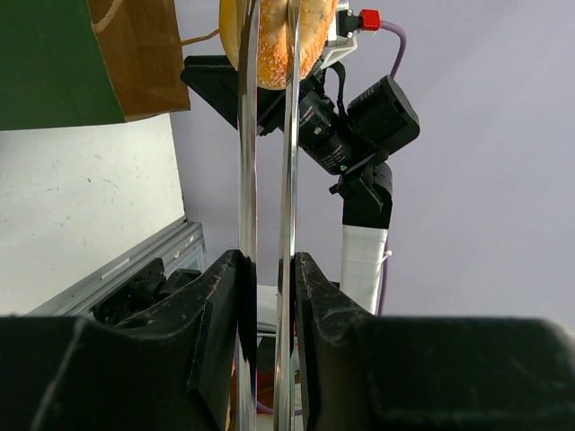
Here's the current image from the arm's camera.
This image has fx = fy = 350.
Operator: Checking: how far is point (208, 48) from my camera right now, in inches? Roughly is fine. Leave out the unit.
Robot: 31
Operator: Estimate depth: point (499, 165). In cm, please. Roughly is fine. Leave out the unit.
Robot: 72
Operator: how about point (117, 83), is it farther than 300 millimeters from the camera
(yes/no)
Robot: Yes.
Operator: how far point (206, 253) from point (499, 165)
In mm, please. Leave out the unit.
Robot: 743
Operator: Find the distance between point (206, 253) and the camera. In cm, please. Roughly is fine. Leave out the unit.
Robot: 99
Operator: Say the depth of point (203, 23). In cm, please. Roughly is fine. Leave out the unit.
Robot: 77
